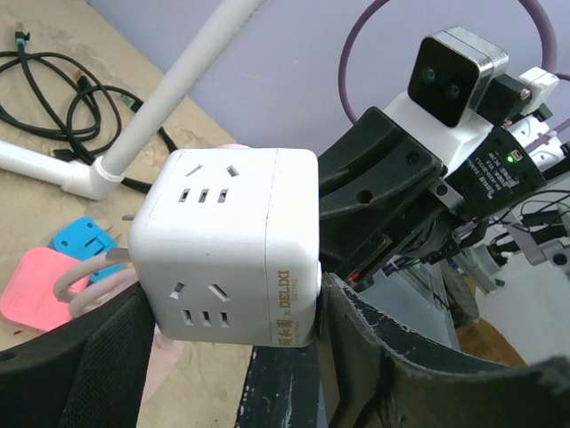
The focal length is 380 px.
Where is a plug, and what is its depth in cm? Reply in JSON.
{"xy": [225, 229], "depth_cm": 10.9}
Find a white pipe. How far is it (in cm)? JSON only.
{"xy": [232, 21], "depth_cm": 29.6}
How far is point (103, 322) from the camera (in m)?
0.095
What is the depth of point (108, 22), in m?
0.642
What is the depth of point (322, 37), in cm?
64.5
